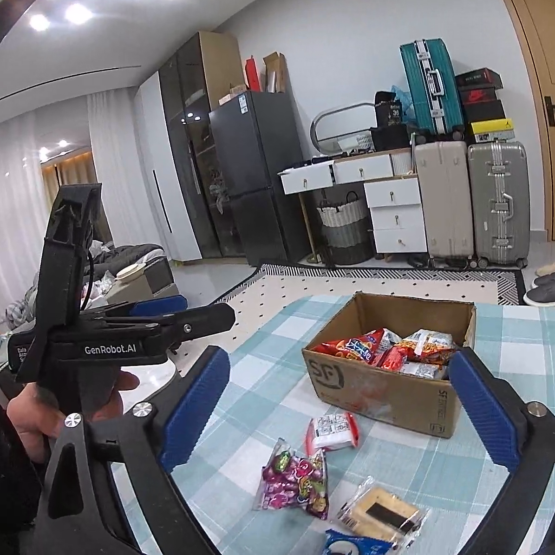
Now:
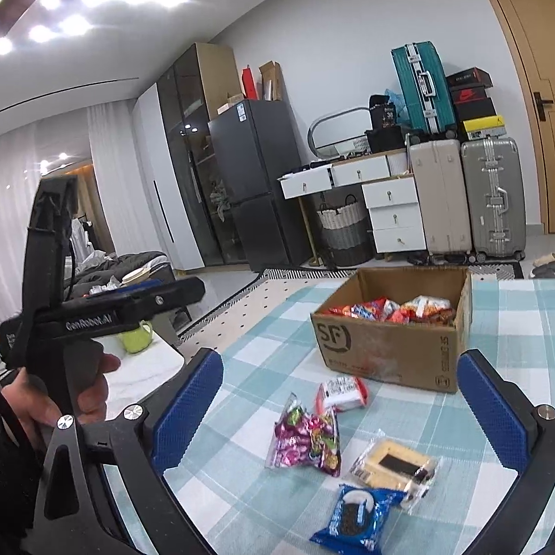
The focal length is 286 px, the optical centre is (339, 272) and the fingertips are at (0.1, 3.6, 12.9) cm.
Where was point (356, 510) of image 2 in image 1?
out of view
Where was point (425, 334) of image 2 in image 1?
[422, 385]
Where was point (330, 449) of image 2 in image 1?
[318, 492]
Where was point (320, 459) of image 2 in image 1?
[307, 502]
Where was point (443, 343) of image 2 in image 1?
[441, 396]
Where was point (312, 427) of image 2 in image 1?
[300, 474]
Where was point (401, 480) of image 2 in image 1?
[387, 531]
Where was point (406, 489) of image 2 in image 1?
[392, 540]
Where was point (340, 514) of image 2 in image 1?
out of view
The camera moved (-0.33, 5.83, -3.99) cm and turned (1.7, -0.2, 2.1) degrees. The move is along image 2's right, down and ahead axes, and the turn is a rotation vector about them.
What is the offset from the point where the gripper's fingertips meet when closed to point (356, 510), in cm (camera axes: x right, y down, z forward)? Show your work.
In image 1: out of view, so can't triangulate
Depth ≈ 20.0 cm
Right of the camera ≈ 1.6 cm
Down from the camera ≈ 22.6 cm
Offset = (right, down, depth) - fingertips = (1.6, 22.6, 20.0) - (0.1, 3.6, 12.9) = (1.5, 19.0, 7.1) cm
Between the fingers? no
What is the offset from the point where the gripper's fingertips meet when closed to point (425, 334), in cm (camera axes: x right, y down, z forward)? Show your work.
In image 1: (422, 385)
Lens distortion: too large to triangulate
Depth ≈ 32.8 cm
Right of the camera ≈ 10.3 cm
Down from the camera ≈ 7.4 cm
Offset = (right, down, depth) - fingertips = (10.3, 7.4, 32.8) - (0.1, 3.6, 12.9) = (10.2, 3.8, 19.9) cm
Between the fingers? no
